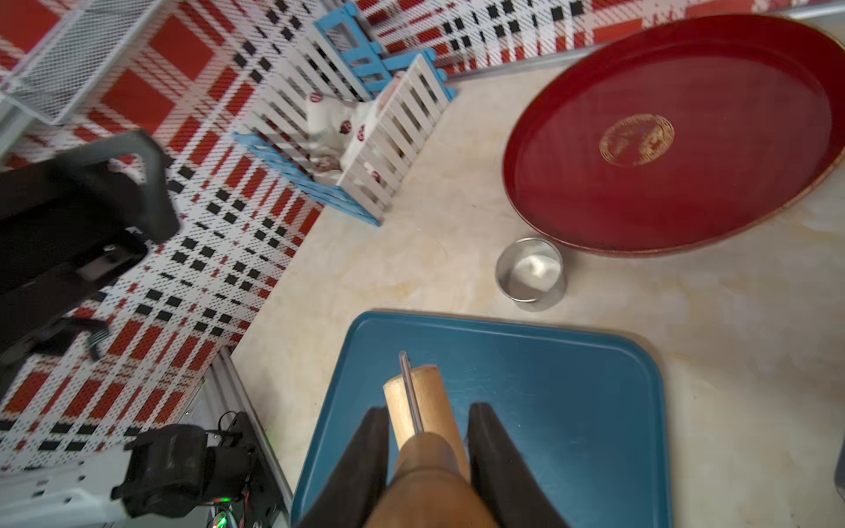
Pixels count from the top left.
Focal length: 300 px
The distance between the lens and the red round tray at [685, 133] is 32.0 centimeters.
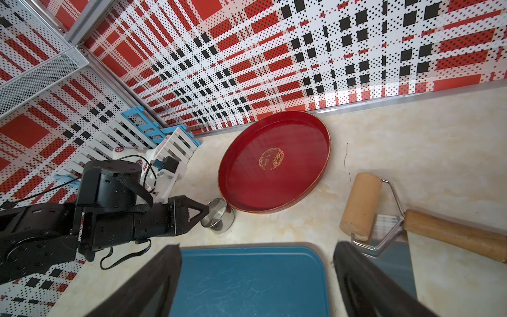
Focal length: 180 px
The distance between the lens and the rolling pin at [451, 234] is 21.7 centimeters.
